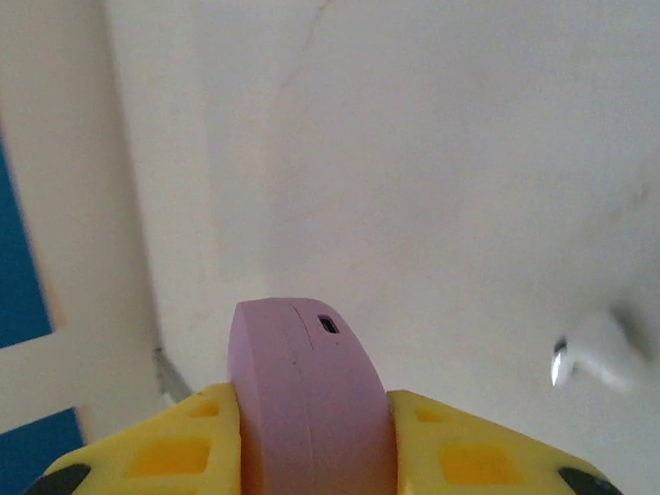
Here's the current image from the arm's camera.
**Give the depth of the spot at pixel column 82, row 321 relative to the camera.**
634 millimetres

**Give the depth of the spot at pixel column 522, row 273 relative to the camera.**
163 millimetres

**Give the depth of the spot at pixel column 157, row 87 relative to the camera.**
428 millimetres

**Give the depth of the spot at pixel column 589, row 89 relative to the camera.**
132 millimetres

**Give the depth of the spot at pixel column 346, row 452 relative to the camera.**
73 millimetres

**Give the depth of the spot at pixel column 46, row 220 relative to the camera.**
574 millimetres

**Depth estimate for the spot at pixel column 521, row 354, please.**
171 millimetres

